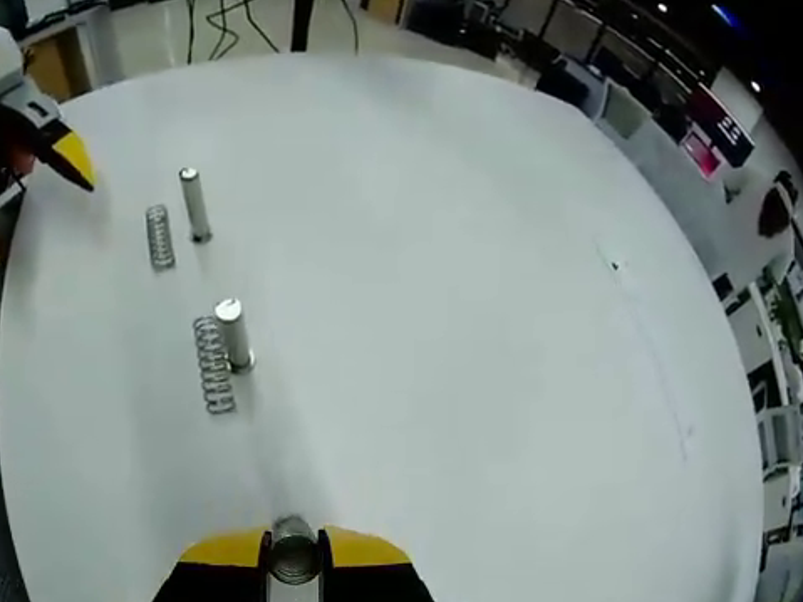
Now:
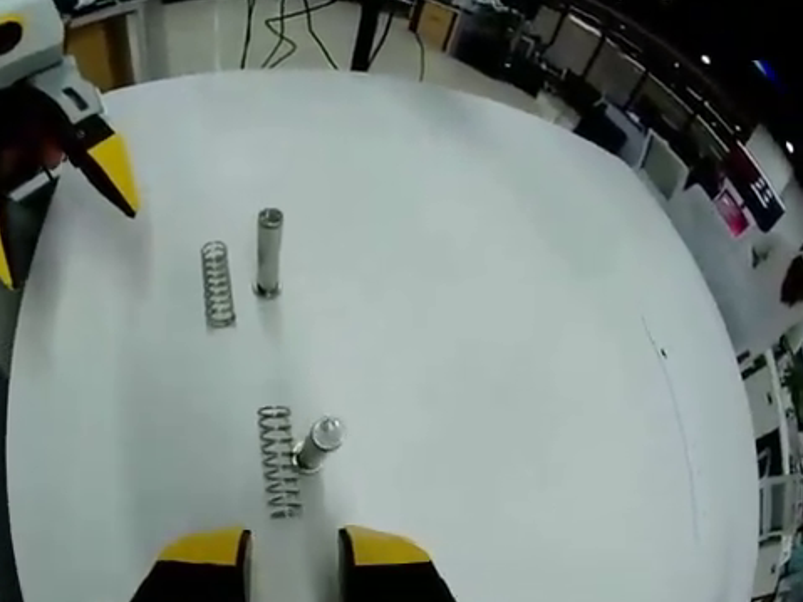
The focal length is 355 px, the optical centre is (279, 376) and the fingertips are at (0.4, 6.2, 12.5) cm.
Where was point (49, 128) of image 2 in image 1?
[18, 136]
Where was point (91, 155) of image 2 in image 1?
[55, 149]
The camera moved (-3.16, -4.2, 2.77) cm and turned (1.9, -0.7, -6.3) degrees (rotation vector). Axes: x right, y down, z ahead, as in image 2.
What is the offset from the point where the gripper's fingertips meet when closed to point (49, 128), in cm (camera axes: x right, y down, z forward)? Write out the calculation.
Match in image 1: (18, 136)
Lens distortion: too large to triangulate
Estimated depth ≈ 14.2 cm
Right of the camera ≈ -14.1 cm
Down from the camera ≈ -15.2 cm
Offset = (right, down, depth) - fingertips = (-14.1, -15.2, 14.2) - (0.4, 6.2, 12.5) = (-14.5, -21.4, 1.7) cm
Is that point where the fingertips would close? no
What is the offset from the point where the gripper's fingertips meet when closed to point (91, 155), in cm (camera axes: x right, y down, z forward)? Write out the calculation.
Match in image 1: (55, 149)
Lens distortion: too large to triangulate
Estimated depth ≈ 13.7 cm
Right of the camera ≈ -9.6 cm
Down from the camera ≈ -11.3 cm
Offset = (right, down, depth) - fingertips = (-9.6, -11.3, 13.7) - (0.4, 6.2, 12.5) = (-10.0, -17.5, 1.2) cm
Is that point where the fingertips would close? no
